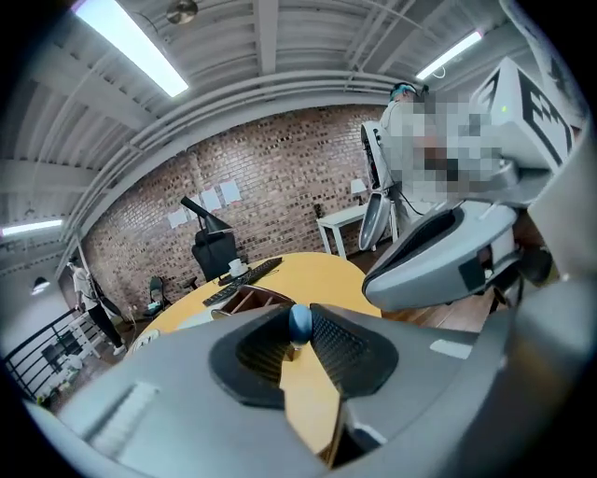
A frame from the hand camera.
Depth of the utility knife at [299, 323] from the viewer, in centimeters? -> 10.2 centimeters
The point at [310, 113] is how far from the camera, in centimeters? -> 168.5 centimeters
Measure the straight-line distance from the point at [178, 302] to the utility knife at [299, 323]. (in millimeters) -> 947 millimeters
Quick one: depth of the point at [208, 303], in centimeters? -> 49.3 centimeters
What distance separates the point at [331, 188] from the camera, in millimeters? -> 1910 millimeters
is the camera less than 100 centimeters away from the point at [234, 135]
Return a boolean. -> false
